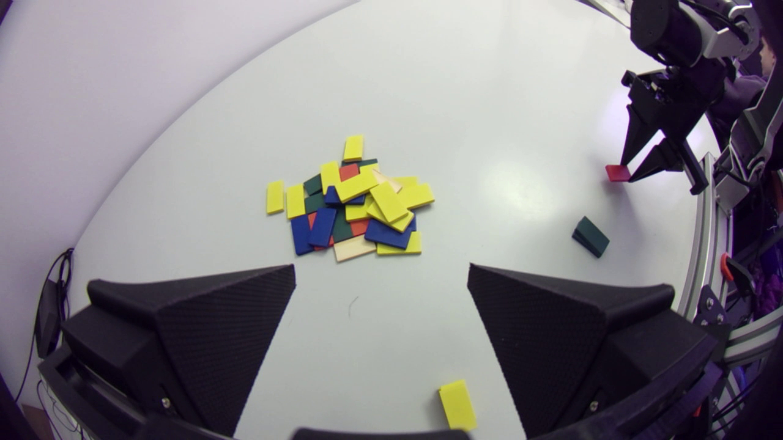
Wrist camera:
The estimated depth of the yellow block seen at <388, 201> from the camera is 266 mm.
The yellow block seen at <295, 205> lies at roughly 302 mm from the camera.
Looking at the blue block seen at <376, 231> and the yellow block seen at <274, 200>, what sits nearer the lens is the blue block.
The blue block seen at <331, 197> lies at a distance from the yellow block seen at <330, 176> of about 33 mm.
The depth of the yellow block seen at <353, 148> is 324 mm.
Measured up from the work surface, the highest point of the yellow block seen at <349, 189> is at 24 mm.
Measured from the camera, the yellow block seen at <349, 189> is 280 mm away.
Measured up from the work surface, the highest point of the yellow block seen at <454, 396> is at 22 mm.
